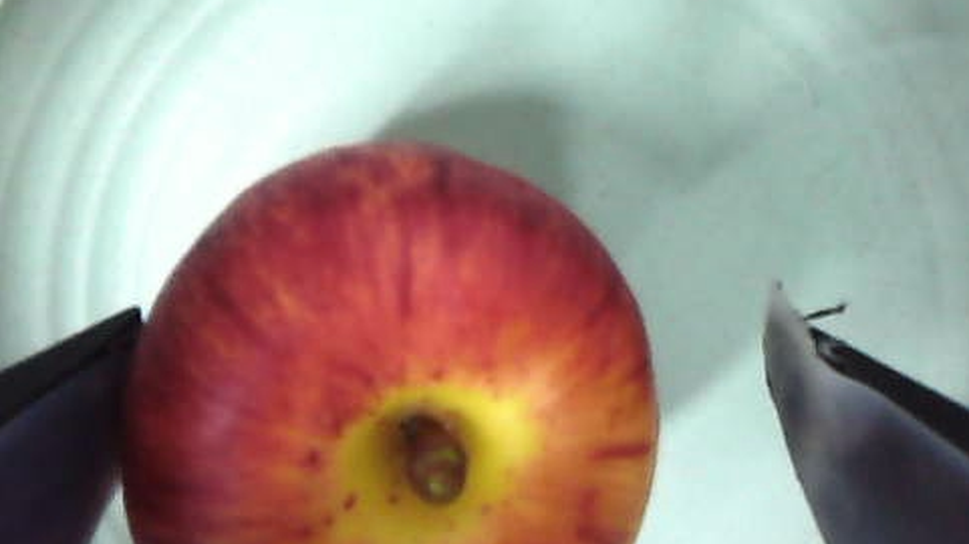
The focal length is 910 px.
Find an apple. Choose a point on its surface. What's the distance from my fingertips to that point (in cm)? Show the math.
Where the fingertips would meet: at (464, 333), depth ≈ 13.4 cm
Apple: at (393, 381), depth ≈ 9.7 cm
Forward = object depth - fingertip depth = 9.7 - 13.4 = -3.7 cm
Right of the fingertips ≈ -0.8 cm
Down from the fingertips ≈ -0.2 cm
Total distance = √(forward² + right² + down²) = √((-3.7)² + (-0.8)² + (-0.2)²) = 3.8 cm
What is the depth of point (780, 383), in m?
0.129
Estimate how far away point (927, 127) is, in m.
0.158
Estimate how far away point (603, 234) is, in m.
0.167
